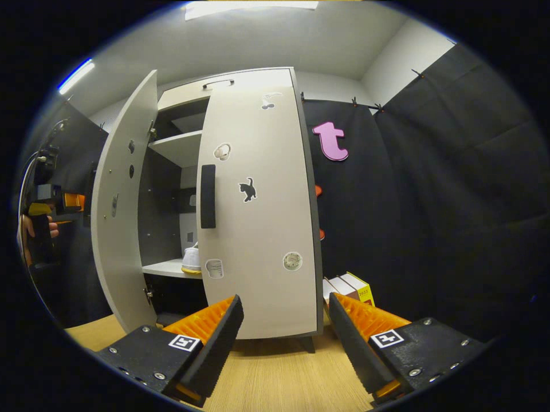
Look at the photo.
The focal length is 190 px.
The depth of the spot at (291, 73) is 508 millimeters.
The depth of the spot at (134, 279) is 370 millimeters.
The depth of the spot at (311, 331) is 366 millimeters.
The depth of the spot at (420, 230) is 693 millimeters.
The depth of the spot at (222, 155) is 435 millimeters.
